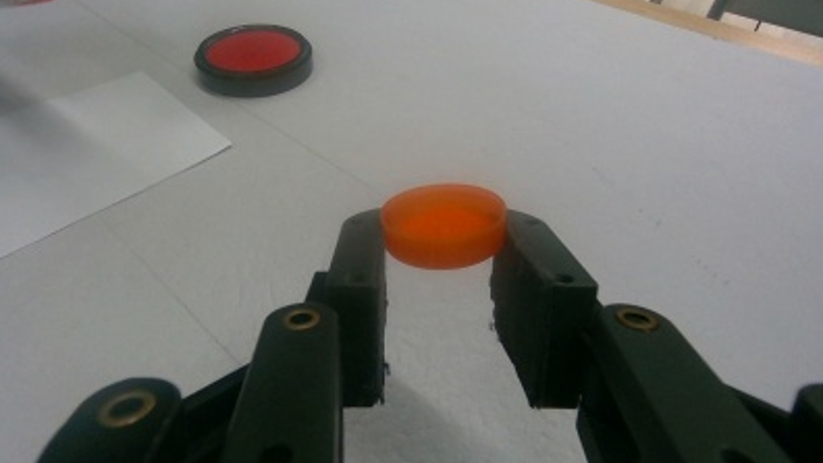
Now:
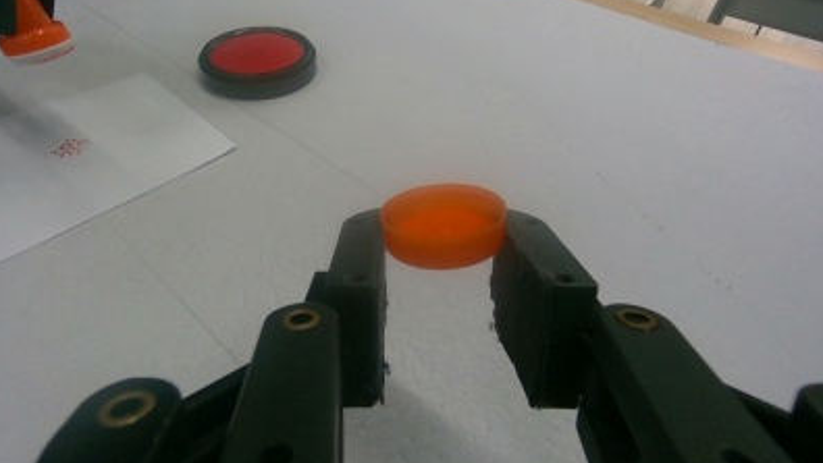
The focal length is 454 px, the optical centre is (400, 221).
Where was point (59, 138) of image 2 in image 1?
[55, 136]
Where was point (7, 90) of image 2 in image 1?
[3, 89]
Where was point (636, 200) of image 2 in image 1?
[634, 195]
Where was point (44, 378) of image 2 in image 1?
[40, 376]
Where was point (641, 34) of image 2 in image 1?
[639, 29]
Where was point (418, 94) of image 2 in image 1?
[415, 91]
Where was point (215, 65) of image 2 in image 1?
[211, 63]
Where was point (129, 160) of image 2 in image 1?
[126, 159]
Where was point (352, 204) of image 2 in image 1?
[350, 203]
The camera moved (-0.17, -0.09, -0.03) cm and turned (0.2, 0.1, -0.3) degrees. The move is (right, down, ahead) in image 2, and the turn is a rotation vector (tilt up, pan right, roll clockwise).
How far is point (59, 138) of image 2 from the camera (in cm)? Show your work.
In image 1: (55, 136)
Lens distortion: small
Corrected for the turn = (55, 136) rotated by (-0.2, -0.1, 0.3) degrees = (54, 136)
Disparity in x = 54 − 59 = -5 px, too small to triangulate
Estimated depth ≈ 22.6 cm
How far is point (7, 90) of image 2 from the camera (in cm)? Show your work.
In image 1: (3, 89)
Lens distortion: small
Corrected for the turn = (3, 89) rotated by (-0.2, -0.1, 0.3) degrees = (3, 88)
Disparity in x = 3 − 7 = -4 px, too small to triangulate
Estimated depth ≈ 25.3 cm
